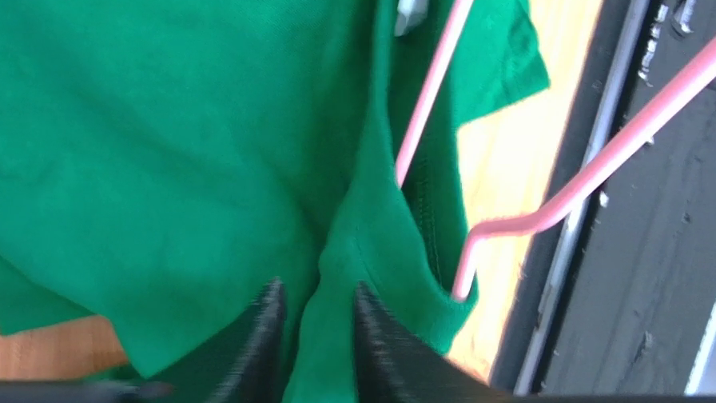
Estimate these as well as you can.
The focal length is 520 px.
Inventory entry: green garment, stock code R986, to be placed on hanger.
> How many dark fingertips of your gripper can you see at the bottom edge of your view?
Two fingertips
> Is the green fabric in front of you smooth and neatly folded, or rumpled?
The green fabric is rumpled, with loose creases.
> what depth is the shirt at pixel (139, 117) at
Around 17.2 cm.
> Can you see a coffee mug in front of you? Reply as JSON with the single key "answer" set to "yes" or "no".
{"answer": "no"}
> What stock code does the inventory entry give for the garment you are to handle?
R986
